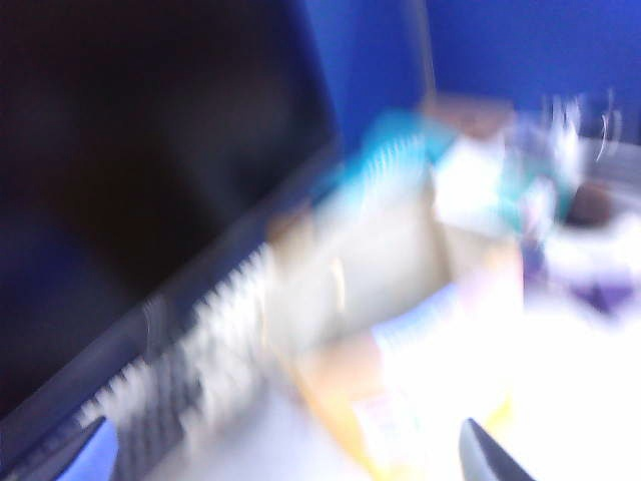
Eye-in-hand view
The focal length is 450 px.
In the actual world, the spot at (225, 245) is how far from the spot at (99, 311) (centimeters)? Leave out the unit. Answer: 13.9
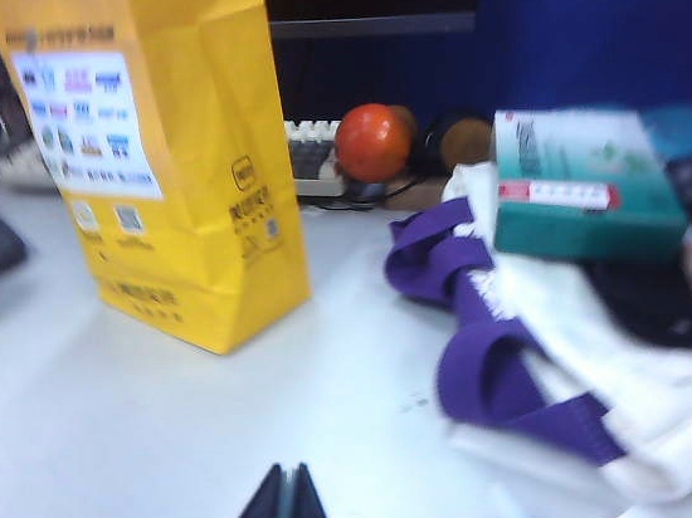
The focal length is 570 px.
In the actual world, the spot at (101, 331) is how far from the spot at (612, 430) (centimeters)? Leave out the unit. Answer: 35.1
